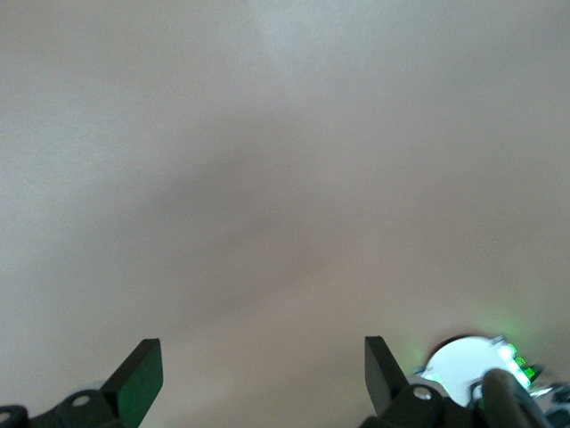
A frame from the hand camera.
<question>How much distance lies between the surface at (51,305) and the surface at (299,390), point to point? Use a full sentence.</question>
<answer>Between the surface at (51,305) and the surface at (299,390), the distance is 492 mm.</answer>
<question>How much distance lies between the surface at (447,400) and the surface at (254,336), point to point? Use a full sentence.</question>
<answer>Between the surface at (447,400) and the surface at (254,336), the distance is 578 mm.</answer>
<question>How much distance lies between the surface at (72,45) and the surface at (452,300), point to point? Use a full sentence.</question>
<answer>Between the surface at (72,45) and the surface at (452,300), the distance is 720 mm.</answer>
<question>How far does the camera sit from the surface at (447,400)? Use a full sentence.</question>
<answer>The distance between the lens and the surface at (447,400) is 104 mm.</answer>
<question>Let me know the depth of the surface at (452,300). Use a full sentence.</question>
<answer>The z-distance from the camera to the surface at (452,300) is 630 mm.</answer>
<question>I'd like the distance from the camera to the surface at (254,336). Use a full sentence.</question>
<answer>The distance from the camera to the surface at (254,336) comes out to 645 mm.</answer>
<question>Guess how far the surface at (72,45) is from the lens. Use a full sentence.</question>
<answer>The camera is separated from the surface at (72,45) by 447 mm.</answer>
